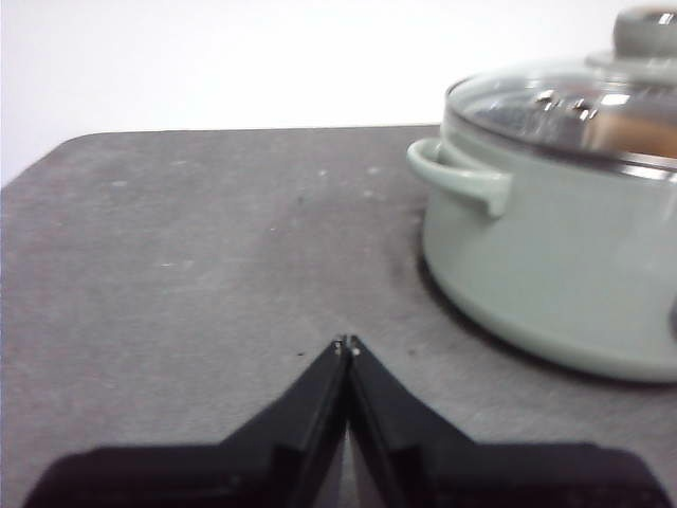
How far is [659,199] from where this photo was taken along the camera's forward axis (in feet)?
0.718

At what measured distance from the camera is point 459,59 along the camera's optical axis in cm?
75.3

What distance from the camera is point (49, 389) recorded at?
286mm

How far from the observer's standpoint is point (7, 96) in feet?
2.309

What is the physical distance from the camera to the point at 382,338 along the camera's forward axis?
0.328m

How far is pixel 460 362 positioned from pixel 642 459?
10.5 cm

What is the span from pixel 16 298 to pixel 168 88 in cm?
46.4

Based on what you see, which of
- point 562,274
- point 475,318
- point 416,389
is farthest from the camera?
point 475,318

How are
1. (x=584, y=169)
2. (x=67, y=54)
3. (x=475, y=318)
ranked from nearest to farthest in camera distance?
1. (x=584, y=169)
2. (x=475, y=318)
3. (x=67, y=54)

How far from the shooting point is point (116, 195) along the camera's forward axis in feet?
1.774

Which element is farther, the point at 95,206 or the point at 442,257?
the point at 95,206

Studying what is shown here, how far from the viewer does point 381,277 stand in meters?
0.393

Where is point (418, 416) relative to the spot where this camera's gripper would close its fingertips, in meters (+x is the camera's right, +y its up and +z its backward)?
(0.013, -0.003, 0.045)

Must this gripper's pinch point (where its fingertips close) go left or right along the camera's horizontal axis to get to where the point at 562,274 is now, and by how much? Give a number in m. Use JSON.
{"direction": "right", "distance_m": 0.115}

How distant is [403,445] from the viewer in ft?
0.251

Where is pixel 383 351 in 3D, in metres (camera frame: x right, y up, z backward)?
(0.024, -0.064, -0.315)

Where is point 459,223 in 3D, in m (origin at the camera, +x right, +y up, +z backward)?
(0.072, 0.020, -0.305)

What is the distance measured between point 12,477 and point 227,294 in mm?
174

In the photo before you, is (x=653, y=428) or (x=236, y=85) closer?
(x=653, y=428)

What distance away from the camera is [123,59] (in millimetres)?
704

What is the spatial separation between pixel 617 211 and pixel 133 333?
0.989 feet

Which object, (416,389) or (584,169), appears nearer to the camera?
(584,169)

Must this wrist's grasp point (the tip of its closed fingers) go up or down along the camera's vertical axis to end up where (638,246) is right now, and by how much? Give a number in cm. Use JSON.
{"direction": "up", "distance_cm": 3.1}

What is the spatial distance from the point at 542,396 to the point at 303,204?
0.318 meters

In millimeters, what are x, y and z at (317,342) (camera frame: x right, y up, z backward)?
(-19, -59, -324)

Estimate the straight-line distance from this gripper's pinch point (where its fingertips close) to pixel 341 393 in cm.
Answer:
2.3

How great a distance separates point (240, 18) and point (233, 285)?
18.99 inches
